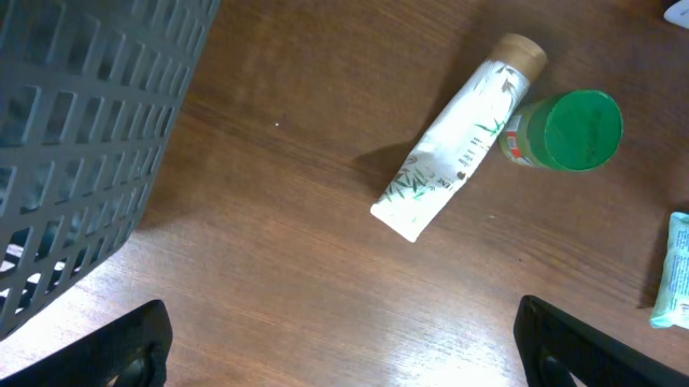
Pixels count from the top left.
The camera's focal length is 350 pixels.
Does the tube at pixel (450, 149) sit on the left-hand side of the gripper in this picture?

nope

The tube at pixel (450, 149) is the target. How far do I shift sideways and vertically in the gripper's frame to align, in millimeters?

101 millimeters right, then 37 millimeters down

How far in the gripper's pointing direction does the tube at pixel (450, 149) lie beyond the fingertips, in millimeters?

248 millimeters

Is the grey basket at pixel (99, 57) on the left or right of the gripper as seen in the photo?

left

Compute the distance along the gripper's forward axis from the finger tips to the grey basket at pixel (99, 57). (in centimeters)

11.9 centimeters

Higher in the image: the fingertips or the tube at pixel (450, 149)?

the tube at pixel (450, 149)

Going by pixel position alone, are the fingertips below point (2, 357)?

nope

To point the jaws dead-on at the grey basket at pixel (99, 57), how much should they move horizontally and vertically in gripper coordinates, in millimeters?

125 millimeters left, then 57 millimeters up

